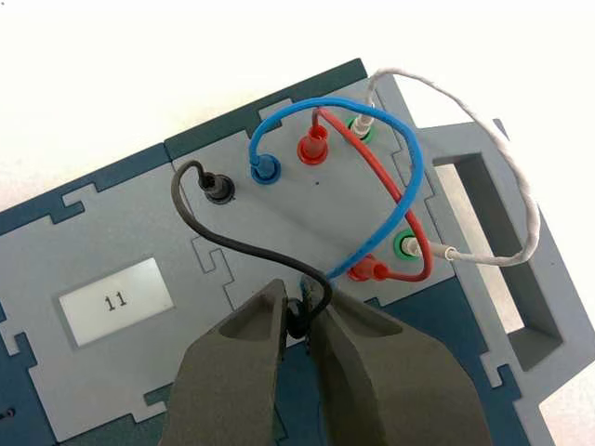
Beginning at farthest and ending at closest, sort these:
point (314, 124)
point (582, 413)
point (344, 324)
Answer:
point (582, 413) → point (314, 124) → point (344, 324)

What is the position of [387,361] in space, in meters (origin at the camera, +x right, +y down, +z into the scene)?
(0.017, 0.027, 0.079)

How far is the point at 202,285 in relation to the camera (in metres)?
0.181

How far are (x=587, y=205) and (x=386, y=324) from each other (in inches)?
9.49

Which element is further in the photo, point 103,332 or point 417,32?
point 417,32

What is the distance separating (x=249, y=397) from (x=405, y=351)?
0.033 metres

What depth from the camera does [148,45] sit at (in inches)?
9.90

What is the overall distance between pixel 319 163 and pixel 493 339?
0.113 m

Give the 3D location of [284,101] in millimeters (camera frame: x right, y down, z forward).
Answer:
(-6, -57, 185)

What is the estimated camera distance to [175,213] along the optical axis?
0.181 m

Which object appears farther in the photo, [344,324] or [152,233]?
[152,233]

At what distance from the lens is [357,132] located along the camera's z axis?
0.598 feet

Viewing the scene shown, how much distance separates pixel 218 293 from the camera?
7.12 inches

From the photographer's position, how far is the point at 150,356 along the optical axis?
0.585ft

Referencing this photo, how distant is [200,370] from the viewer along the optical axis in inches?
2.90

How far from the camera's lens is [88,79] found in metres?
0.242

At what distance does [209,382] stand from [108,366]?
13.4cm

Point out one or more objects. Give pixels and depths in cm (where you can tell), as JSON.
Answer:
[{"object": "black wire", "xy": [252, 249]}, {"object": "small display", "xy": [115, 298], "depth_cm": 17.9}]
